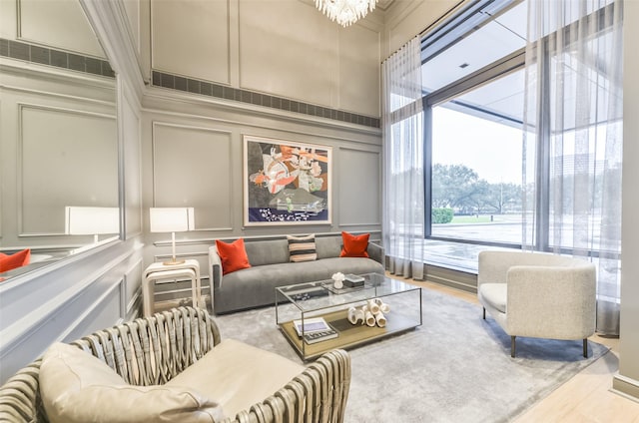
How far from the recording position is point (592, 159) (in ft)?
7.72

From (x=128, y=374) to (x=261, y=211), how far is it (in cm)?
284

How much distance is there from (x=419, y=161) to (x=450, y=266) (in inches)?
66.1

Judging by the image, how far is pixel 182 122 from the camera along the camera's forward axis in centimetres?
336

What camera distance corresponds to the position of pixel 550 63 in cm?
263

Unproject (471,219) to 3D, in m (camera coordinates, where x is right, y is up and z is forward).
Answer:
(2.21, -0.12, 3.78)

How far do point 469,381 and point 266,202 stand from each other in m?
3.05

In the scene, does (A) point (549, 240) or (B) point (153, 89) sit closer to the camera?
(A) point (549, 240)

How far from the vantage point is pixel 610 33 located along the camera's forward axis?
225cm

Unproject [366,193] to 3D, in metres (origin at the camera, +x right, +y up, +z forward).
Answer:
(0.87, 0.34, 4.78)

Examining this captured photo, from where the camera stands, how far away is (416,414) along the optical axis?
1.43 metres

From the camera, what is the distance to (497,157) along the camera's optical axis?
3465 mm

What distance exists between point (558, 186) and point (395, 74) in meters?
3.00

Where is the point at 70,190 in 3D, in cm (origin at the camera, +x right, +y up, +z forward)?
(-120, 10, 125)

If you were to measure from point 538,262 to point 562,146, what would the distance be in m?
1.18

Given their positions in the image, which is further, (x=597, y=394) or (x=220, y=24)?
(x=220, y=24)

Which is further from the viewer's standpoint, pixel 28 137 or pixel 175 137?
pixel 175 137

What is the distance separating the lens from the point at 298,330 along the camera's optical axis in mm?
2186

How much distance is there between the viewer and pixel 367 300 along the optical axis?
2.49 m

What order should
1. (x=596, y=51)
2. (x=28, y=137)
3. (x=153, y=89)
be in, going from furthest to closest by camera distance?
(x=153, y=89) > (x=596, y=51) > (x=28, y=137)

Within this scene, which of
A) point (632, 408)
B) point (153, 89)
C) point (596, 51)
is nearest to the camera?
point (632, 408)

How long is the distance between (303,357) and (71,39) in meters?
2.30

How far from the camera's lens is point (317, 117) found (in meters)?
4.24
